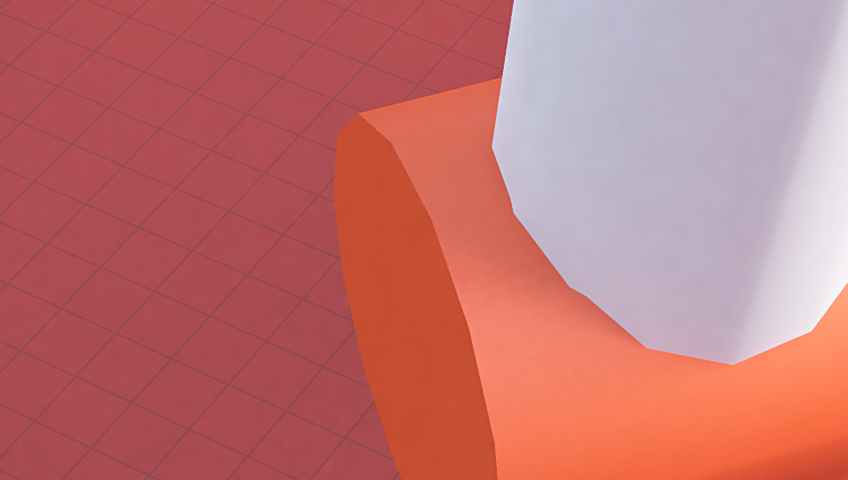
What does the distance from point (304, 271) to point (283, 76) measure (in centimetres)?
8.6

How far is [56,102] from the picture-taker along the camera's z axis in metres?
0.853

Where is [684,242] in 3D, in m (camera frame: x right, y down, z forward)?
(0.042, 0.000, 0.446)

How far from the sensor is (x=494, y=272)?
0.469 m

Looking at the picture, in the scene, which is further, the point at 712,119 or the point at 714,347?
the point at 714,347

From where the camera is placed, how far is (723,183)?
17.02 inches

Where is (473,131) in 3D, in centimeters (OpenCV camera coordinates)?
(0.9, -1.9, 48.6)

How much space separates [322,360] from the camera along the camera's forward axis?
2.544 feet

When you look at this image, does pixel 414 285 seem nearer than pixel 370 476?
Yes

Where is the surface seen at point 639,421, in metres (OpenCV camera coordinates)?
(0.037, 0.031, 0.477)

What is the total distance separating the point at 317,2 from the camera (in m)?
0.886

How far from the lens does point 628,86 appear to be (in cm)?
42.1

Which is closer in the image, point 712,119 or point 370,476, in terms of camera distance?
point 712,119

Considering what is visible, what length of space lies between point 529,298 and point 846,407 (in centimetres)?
6.5

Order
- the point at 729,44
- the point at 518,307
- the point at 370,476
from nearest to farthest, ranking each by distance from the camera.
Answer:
1. the point at 729,44
2. the point at 518,307
3. the point at 370,476

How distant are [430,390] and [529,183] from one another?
5.7 centimetres

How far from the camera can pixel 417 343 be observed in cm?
50.4

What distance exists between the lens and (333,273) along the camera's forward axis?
80.0 centimetres

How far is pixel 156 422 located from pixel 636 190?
0.342m

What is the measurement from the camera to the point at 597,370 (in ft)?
1.548

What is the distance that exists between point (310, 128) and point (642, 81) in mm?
431

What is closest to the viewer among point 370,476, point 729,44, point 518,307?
point 729,44
